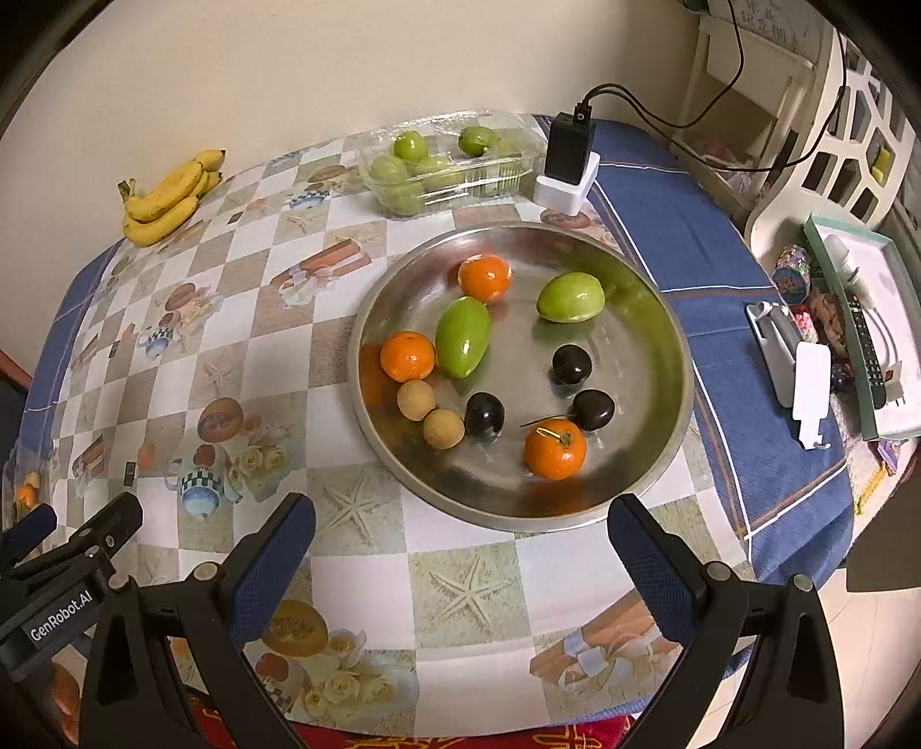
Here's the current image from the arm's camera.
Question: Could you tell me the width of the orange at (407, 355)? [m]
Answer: 0.036

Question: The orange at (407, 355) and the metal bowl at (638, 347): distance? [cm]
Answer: 16.9

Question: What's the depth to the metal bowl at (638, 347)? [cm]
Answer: 24.1

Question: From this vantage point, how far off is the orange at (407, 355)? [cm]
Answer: 22.2

